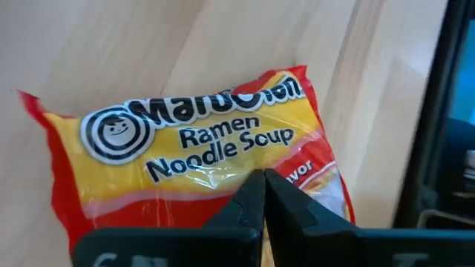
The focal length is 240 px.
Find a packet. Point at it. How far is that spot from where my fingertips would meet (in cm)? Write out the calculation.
Where the fingertips would meet: pixel (261, 177), depth ≈ 11.0 cm
Packet: pixel (156, 159), depth ≈ 10.4 cm
Forward = object depth − fingertip depth = 10.4 − 11.0 = -0.6 cm
Right of the fingertips ≈ -4.6 cm
Down from the fingertips ≈ -0.9 cm
Straight-line distance = √(forward² + right² + down²) = √((-0.6)² + (-4.6)² + (-0.9)²) = 4.7 cm
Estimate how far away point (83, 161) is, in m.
0.10
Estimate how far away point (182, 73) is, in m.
0.13
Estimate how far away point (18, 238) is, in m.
0.10
